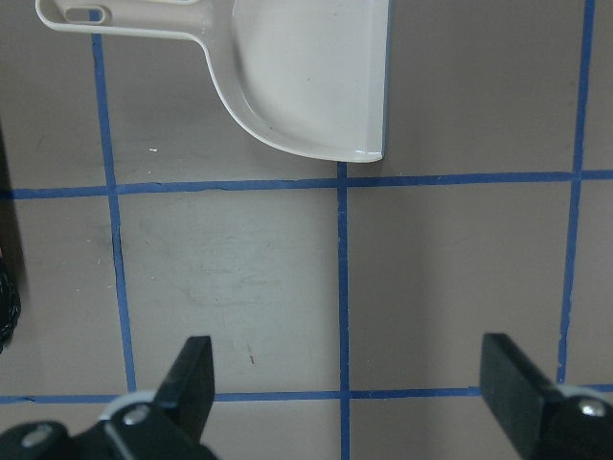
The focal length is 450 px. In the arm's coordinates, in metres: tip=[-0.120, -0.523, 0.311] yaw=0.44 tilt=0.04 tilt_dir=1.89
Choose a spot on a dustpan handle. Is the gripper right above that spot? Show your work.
Dustpan handle: pixel (179, 19)
Where the gripper would land: (330, 217)
Gap right in the image: about -0.123 m
Gap up in the image: about 0.177 m
Image right, in the arm's axes = (cos(yaw), sin(yaw)) = (cos(0.44), sin(0.44)) = (0.905, 0.426)
Image up, in the arm's axes = (-sin(yaw), cos(yaw)) = (-0.426, 0.905)
Move = gap right * image right + gap up * image up = -0.123 * (0.905, 0.426) + 0.177 * (-0.426, 0.905) = (-0.187, 0.108) m
New position = tip + move = (-0.120, -0.523) + (-0.187, 0.108) = (-0.307, -0.415) m
Distance to move = sqrt((-0.187)^2 + 0.108^2) = 0.216 m
Lined up (within 0.02 m)? 0.216 >= 0.02, so no
